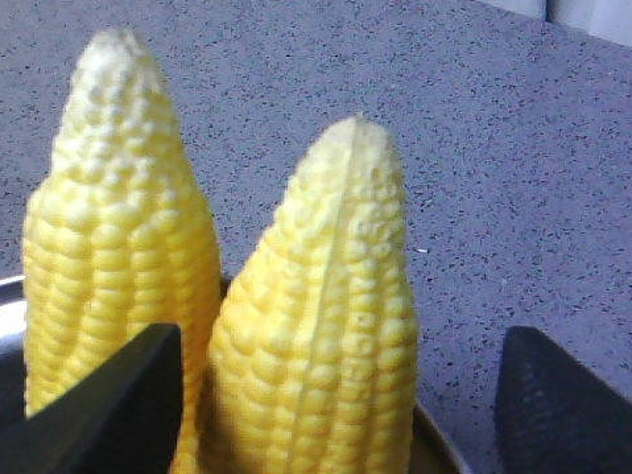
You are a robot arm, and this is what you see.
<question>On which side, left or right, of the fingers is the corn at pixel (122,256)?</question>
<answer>Left.</answer>
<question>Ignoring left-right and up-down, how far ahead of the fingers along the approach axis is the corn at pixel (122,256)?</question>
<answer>2.3 cm forward.</answer>
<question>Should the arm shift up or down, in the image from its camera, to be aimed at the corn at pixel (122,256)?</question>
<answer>Up, toward the corn at pixel (122,256).</answer>
